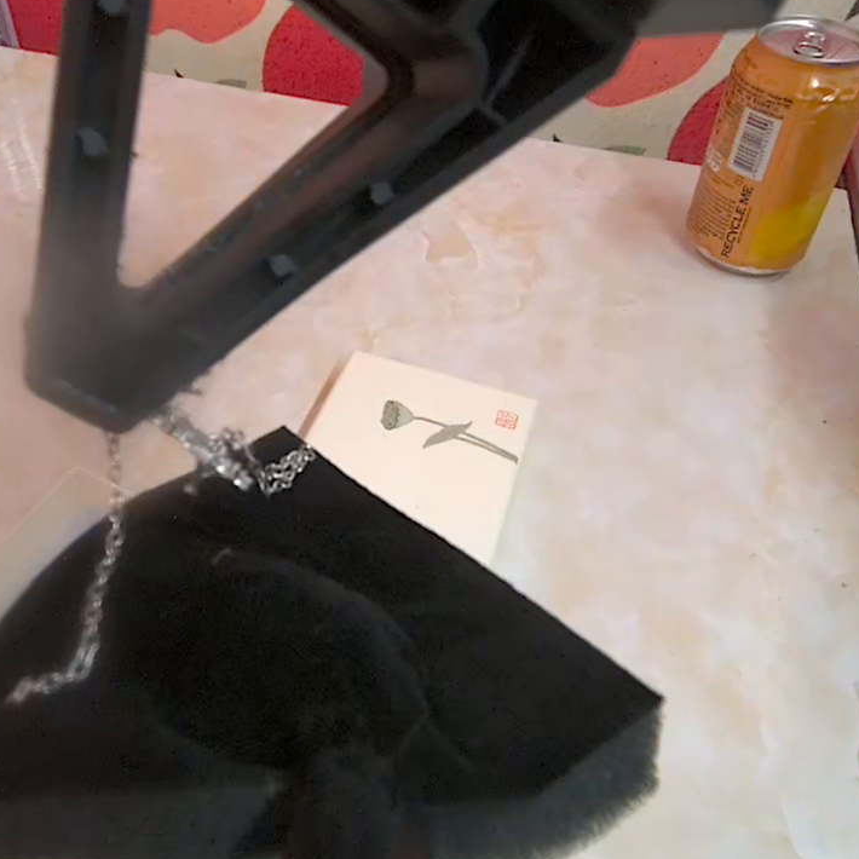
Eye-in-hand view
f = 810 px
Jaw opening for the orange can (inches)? About 2.5in across.
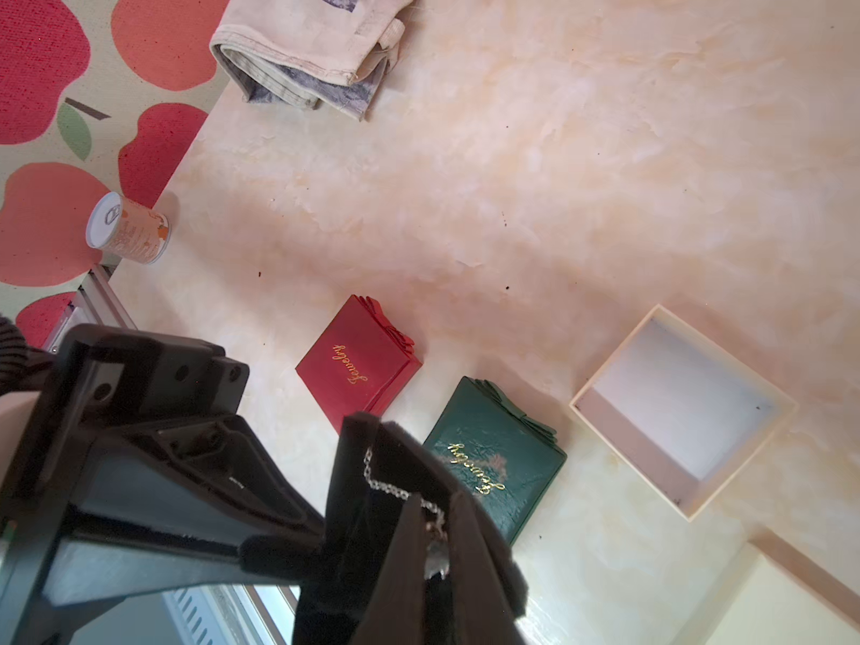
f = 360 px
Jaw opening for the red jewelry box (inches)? About 3.3in across.
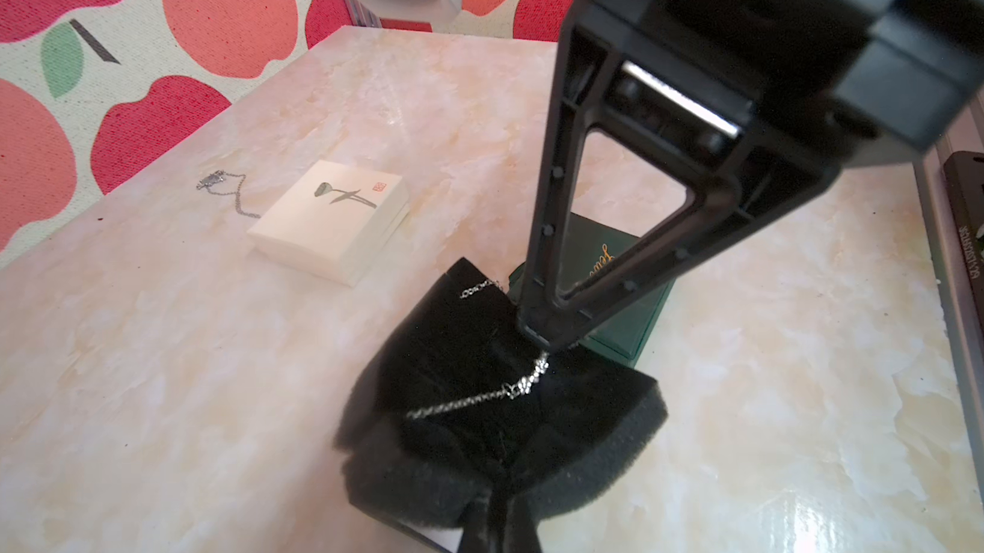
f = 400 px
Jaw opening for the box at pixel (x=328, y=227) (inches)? About 3.5in across.
